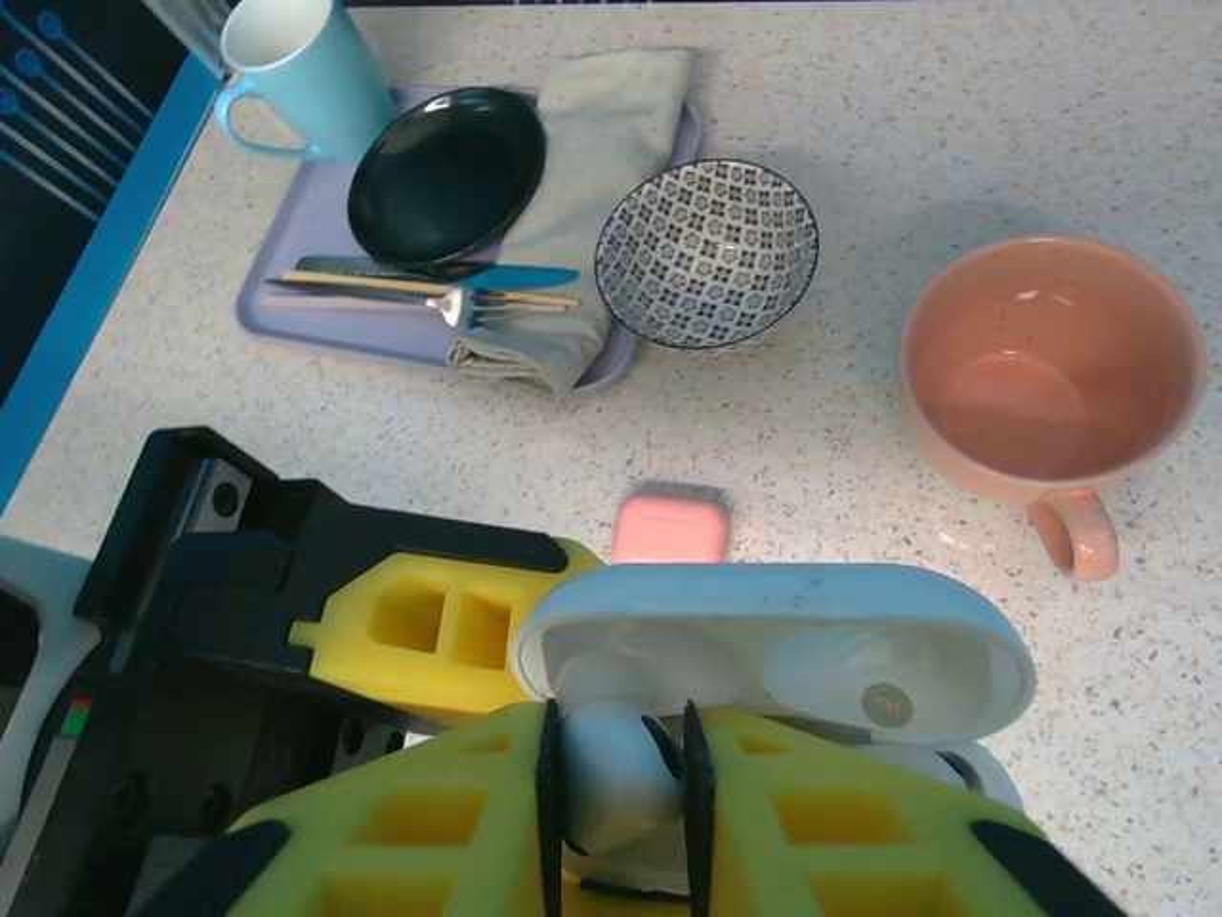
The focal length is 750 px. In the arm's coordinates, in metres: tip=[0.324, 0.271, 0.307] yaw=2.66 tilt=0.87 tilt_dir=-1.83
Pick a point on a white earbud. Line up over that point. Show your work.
White earbud: pixel (615, 784)
Where the gripper would land: (624, 744)
Error right in the picture ≈ 0.001 m
Error up in the picture ≈ -0.005 m
Picture right, in the arm's axes = (cos(yaw), sin(yaw)) = (cos(2.66), sin(2.66)) = (-0.886, 0.463)
Picture up, in the arm's axes = (-sin(yaw), cos(yaw)) = (-0.463, -0.886)
Move = error right · picture right + error up · picture up = 0.001 · (-0.886, 0.463) + (-0.005) · (-0.463, -0.886) = (0.001, 0.005) m
Goal = tip + move = (0.324, 0.271) + (0.001, 0.005) = (0.325, 0.276) m
Distance to move = √(0.001² + 0.005²) = 0.005 m
Lined up before moving (within 0.02 m)? 0.005 < 0.02, so yes
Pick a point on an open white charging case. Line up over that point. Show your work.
Open white charging case: pixel (764, 652)
Where the gripper would land: (624, 744)
Error right in the picture ≈ 0.018 m
Error up in the picture ≈ 0.009 m
Picture right, in the arm's axes = (cos(yaw), sin(yaw)) = (cos(2.66), sin(2.66)) = (-0.886, 0.463)
Picture up, in the arm's axes = (-sin(yaw), cos(yaw)) = (-0.463, -0.886)
Move = error right · picture right + error up · picture up = 0.018 · (-0.886, 0.463) + 0.009 · (-0.463, -0.886) = (-0.020, 0.000) m
Goal = tip + move = (0.324, 0.271) + (-0.020, 0.000) = (0.304, 0.271) m
Distance to move = √((-0.020)² + 0.000²) = 0.02000 m
Lined up before moving (within 0.02 m)? 0.02000 ≥ 0.02, so no
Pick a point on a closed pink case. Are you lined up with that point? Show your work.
Closed pink case: pixel (673, 526)
Where the gripper would land: (624, 744)
Error right in the picture ≈ -0.043 m, ignoring height (the point only appears right of the landing spot because of the viewpoint)
Error up in the picture ≈ 0.113 m
Picture right, in the arm's axes = (cos(yaw), sin(yaw)) = (cos(2.66), sin(2.66)) = (-0.886, 0.463)
Picture up, in the arm's axes = (-sin(yaw), cos(yaw)) = (-0.463, -0.886)
Move = error right · picture right + error up · picture up = -0.043 · (-0.886, 0.463) + 0.113 · (-0.463, -0.886) = (-0.014, -0.120) m
Goal = tip + move = (0.324, 0.271) + (-0.014, -0.120) = (0.310, 0.151) m
Distance to move = √((-0.014)² + (-0.120)²) = 0.121 m
Lined up (within 0.02 m)? 0.121 ≥ 0.02, so no
